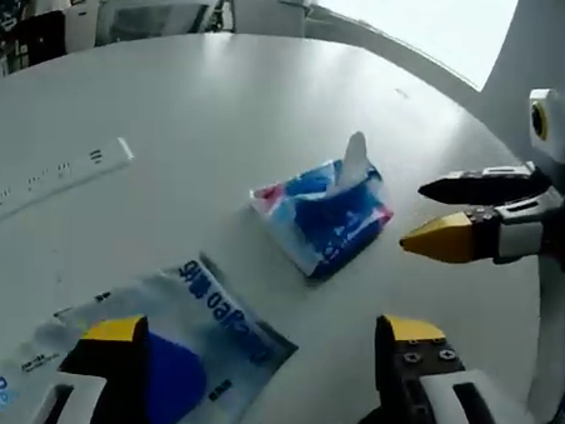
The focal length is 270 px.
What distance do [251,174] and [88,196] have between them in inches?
7.15

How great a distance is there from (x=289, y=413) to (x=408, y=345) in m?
0.119

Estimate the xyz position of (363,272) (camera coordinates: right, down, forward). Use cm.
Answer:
(7.6, 5.7, 24.0)

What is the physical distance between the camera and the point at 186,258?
208 mm

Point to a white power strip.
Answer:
(28,193)

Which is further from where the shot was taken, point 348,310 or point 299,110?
point 299,110

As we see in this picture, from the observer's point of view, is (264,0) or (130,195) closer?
(130,195)

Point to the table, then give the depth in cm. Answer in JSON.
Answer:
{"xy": [225, 90], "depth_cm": 41.7}

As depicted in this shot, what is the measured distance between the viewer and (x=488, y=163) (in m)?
0.538

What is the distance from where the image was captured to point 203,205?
247mm

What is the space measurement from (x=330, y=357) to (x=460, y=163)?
496 millimetres

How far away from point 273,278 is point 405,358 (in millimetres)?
151

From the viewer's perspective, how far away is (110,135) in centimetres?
28.4

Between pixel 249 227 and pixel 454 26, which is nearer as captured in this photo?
pixel 249 227

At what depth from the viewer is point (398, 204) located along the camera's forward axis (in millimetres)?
318

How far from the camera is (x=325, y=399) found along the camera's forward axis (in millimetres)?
157

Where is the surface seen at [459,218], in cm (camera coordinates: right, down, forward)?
(11.1, 0.5, 13.9)

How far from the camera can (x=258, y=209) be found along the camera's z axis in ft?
0.830

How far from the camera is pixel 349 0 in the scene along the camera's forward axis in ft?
5.740
